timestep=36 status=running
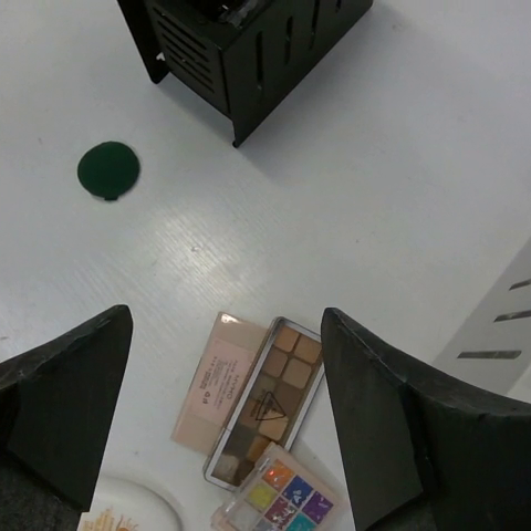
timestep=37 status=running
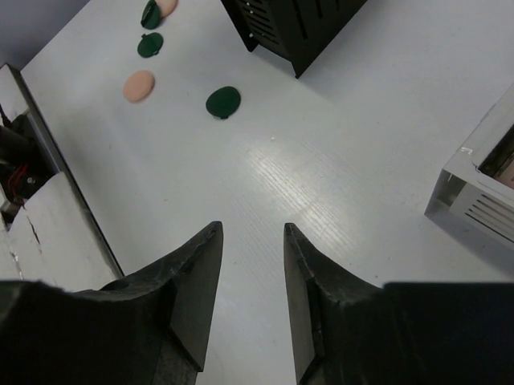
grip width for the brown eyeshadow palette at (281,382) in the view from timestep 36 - 50 mm
